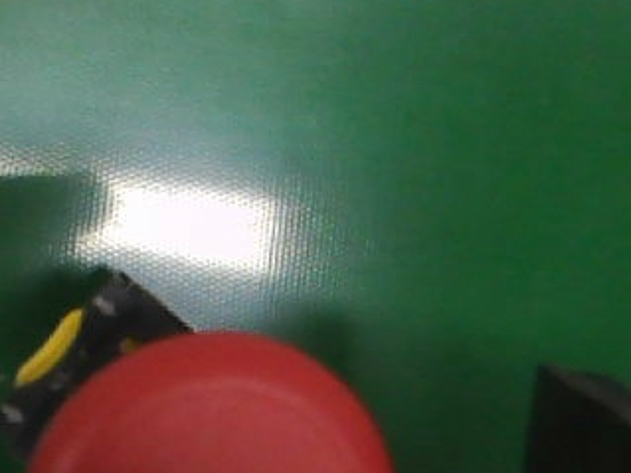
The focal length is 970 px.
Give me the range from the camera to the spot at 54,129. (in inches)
approx. 6 inches
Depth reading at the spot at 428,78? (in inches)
approx. 7 inches
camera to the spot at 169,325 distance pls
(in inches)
approx. 6 inches
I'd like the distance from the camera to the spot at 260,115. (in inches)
approx. 7 inches
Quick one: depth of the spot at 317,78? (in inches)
approx. 7 inches
